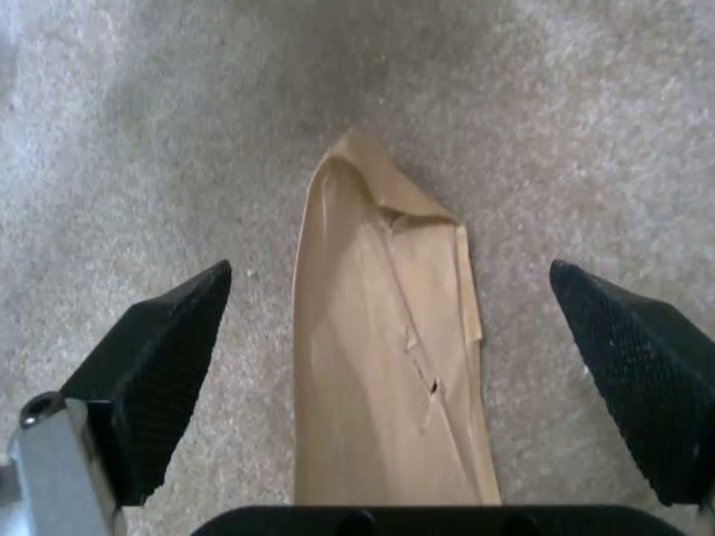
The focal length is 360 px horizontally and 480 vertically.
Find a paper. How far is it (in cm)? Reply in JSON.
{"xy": [391, 429], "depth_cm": 18.8}
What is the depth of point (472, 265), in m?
0.209
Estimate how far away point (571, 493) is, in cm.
16.4
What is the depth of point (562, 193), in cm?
21.4
